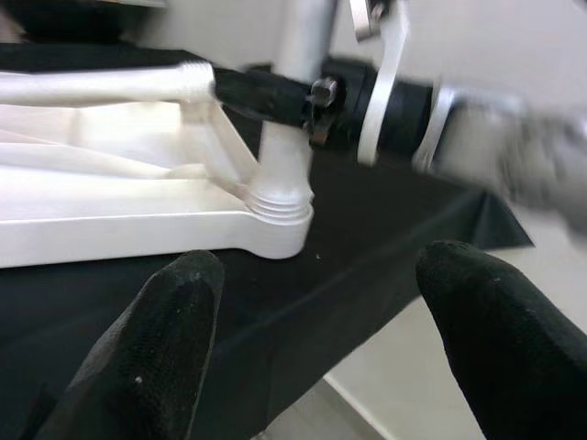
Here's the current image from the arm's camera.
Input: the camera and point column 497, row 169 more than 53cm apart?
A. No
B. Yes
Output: A
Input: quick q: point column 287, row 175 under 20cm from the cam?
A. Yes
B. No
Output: B
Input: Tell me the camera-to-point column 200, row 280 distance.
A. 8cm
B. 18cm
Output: A
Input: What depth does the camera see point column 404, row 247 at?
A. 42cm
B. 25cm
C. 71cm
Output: A
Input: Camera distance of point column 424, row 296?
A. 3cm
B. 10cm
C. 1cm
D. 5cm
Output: B
